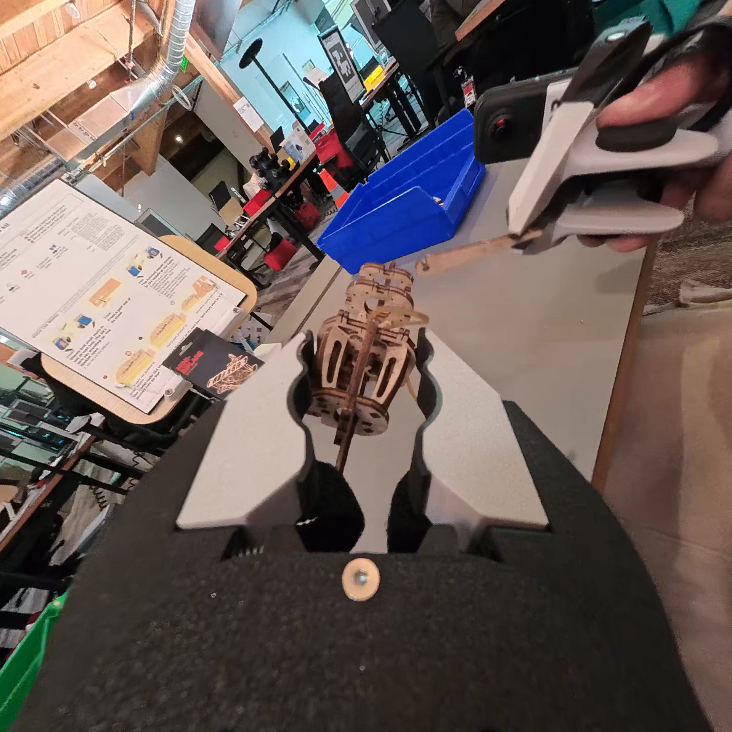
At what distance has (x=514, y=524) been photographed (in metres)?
0.062

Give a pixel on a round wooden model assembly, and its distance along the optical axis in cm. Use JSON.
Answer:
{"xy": [358, 368], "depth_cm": 11.5}

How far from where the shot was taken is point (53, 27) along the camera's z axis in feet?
11.758

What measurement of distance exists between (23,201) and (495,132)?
84.4cm

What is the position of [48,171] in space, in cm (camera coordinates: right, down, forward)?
(-418.1, -256.1, 404.1)

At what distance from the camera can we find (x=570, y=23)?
115.9 cm

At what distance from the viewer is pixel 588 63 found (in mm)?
135

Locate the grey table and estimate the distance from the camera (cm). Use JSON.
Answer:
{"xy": [535, 341], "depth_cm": 28.0}

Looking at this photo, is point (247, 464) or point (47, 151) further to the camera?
point (47, 151)

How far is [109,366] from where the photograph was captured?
1.799 ft

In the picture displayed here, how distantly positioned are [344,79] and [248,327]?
1732 mm

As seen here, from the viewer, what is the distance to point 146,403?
0.544m

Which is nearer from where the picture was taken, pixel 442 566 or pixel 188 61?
pixel 442 566

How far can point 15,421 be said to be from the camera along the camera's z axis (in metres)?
3.404

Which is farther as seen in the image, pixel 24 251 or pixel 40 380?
pixel 40 380

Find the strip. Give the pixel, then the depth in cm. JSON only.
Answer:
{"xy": [463, 255], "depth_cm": 13.1}

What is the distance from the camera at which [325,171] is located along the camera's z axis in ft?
6.127

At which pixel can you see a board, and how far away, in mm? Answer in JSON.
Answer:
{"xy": [99, 293], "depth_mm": 573}

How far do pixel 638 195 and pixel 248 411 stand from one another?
0.209 m

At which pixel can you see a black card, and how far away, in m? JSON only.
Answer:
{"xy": [212, 366], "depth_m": 0.543}

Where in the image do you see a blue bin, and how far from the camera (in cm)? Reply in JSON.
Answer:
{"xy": [400, 210], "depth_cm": 47.1}

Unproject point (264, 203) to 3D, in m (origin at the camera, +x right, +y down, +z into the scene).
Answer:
(-0.946, -1.516, 2.870)

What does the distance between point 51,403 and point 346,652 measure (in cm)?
547.7
